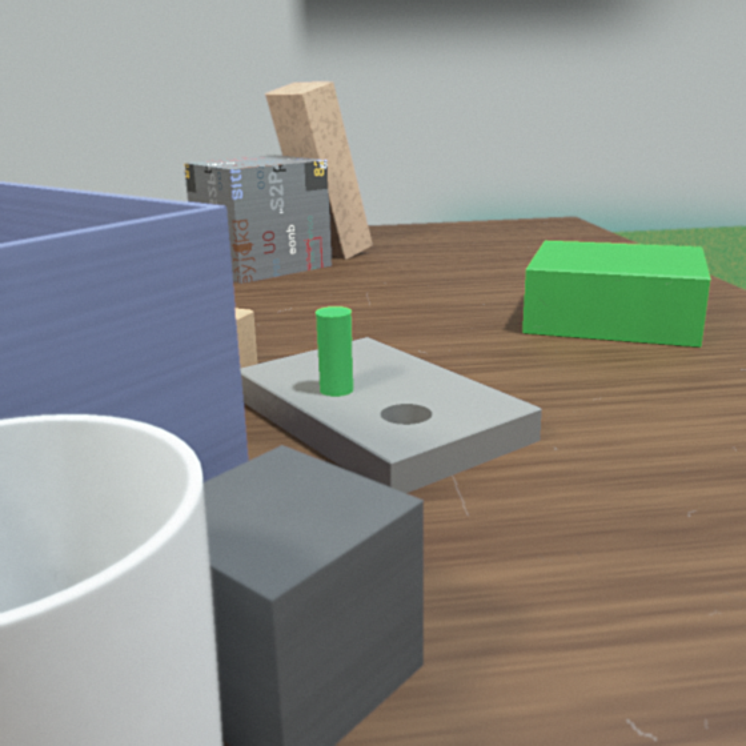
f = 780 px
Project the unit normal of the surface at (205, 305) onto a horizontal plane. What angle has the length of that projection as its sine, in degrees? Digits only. 90
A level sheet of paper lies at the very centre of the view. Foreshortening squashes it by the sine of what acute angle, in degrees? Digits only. 21
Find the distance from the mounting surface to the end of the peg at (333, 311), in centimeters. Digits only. 2.8
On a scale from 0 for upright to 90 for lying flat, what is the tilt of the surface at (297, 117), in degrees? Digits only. 15
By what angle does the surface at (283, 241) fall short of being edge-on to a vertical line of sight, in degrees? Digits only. 0
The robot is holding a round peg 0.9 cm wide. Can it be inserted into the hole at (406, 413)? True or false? True.
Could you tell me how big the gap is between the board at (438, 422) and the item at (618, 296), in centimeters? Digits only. 7.9
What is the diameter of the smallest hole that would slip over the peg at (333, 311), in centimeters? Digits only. 1.2
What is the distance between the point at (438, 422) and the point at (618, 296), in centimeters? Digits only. 14.2
